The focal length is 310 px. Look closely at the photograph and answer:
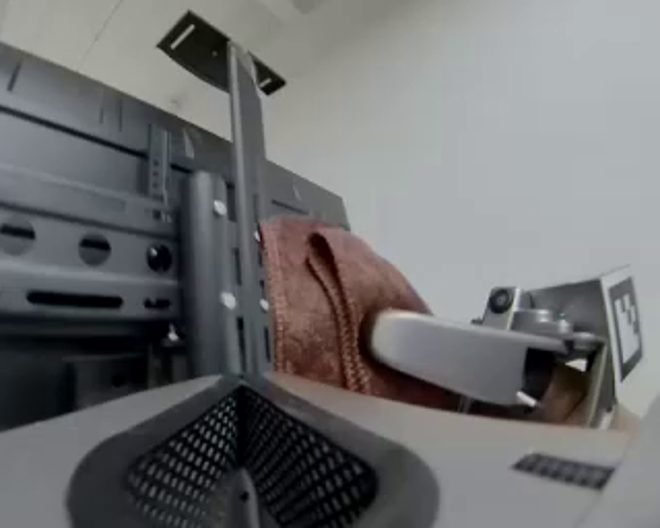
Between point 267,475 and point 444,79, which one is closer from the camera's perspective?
point 267,475

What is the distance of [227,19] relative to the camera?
1.257 m

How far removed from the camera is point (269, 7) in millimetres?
1252

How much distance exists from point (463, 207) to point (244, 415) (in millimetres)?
893

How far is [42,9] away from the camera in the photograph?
746 millimetres

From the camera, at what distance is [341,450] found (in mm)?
76

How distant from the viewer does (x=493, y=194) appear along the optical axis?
0.799 metres

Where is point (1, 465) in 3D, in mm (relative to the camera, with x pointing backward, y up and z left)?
(-37, -49, 65)

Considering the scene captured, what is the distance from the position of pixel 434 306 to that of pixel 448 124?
0.531m

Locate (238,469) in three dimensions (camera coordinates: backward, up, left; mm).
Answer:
(-102, -76, 28)

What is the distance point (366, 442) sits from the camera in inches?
3.05

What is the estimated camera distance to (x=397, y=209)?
107.0 centimetres

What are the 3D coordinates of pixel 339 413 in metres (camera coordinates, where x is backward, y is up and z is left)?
(-0.090, -0.043, -0.004)

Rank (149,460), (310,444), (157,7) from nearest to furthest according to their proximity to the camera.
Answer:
(149,460) < (310,444) < (157,7)

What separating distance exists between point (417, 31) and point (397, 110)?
299mm

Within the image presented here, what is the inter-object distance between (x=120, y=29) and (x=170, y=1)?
1.063 ft

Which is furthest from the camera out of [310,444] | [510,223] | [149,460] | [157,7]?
[157,7]

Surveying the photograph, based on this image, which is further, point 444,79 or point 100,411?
point 444,79

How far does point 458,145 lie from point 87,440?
1009 mm

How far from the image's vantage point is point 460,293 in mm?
891

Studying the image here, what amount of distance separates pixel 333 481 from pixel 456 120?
101.0cm

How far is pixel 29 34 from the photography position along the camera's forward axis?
2.696 feet
